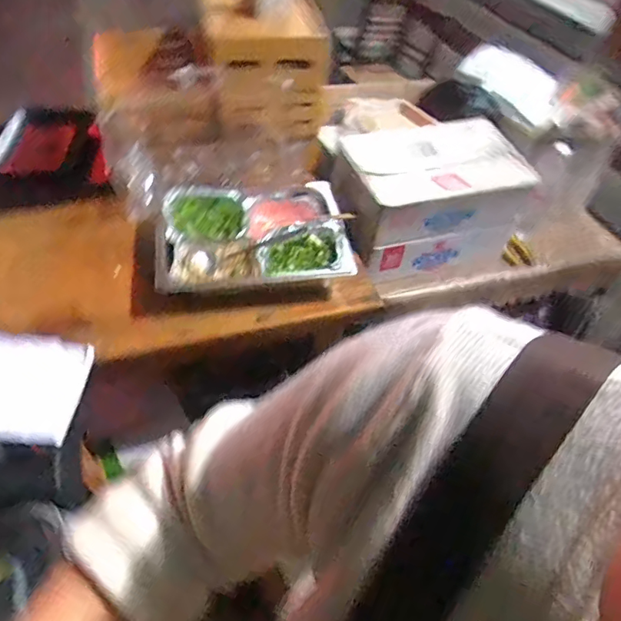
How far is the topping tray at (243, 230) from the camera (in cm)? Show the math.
Opposite edges: (156, 241), (346, 233)
Physical size ≈ 33.9 cm
Apparent size = sqrt((346 - 156)^2 + (241 - 233)^2) = 190 px
Focal length ≈ 520 px
Distance = focal length * physical size / apparent size = 520 * 33.9 / 190 = 92.8 cm
